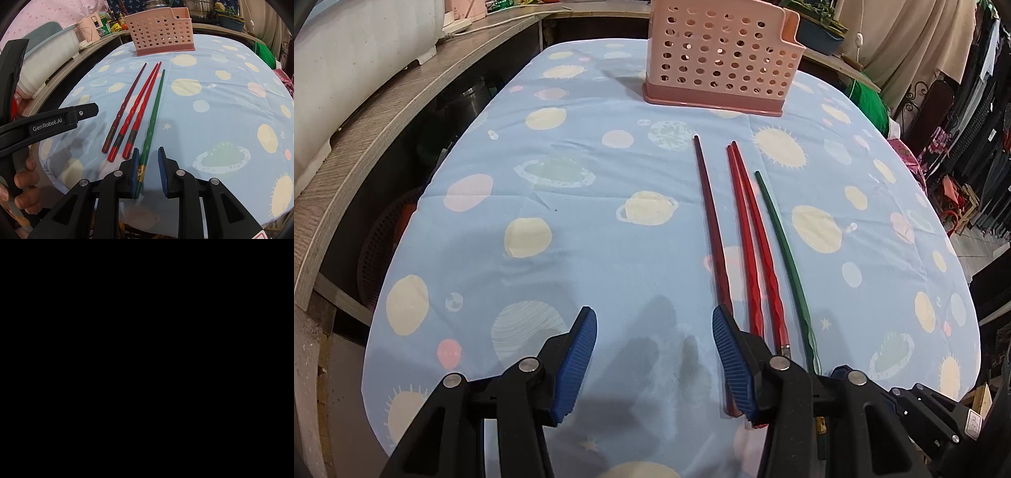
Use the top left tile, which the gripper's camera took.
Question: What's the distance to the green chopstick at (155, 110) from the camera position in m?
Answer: Around 0.165 m.

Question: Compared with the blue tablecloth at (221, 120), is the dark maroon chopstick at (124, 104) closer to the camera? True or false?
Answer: false

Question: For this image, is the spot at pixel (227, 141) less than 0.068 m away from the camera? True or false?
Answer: false

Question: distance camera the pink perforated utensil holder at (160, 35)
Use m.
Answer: Around 0.249 m.

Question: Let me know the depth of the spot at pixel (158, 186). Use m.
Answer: About 0.107 m from the camera.

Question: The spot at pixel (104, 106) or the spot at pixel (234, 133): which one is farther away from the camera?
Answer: The spot at pixel (104, 106) lies farther out.

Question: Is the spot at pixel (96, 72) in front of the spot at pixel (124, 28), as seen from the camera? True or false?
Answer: true

